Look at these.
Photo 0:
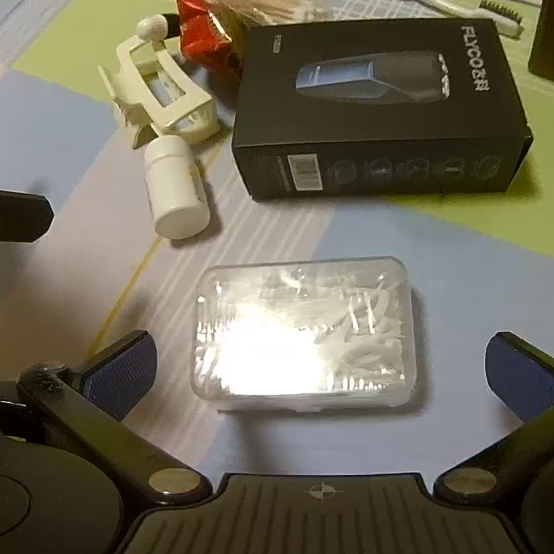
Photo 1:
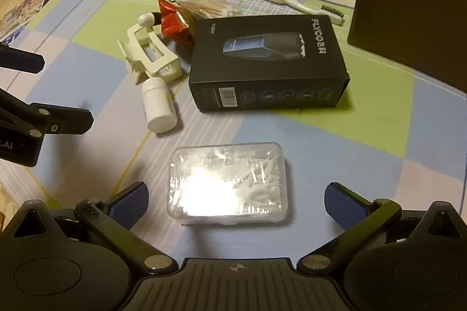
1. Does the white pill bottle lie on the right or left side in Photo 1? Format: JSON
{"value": "left"}
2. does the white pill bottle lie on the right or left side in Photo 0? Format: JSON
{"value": "left"}
